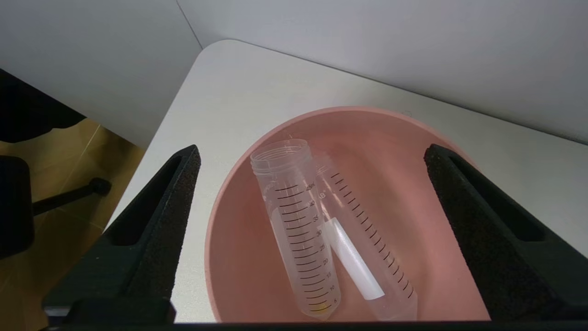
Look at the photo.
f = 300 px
In camera coordinates, the pink bowl near (215,238) has a depth of 0.153 meters.
The range from the camera to pixel (523,249) is 0.071 meters.
In this photo, of pixel (123,24) and pixel (45,161), the one closer to the camera is pixel (123,24).
The z-distance from the camera to pixel (561,21) is 0.149 meters.
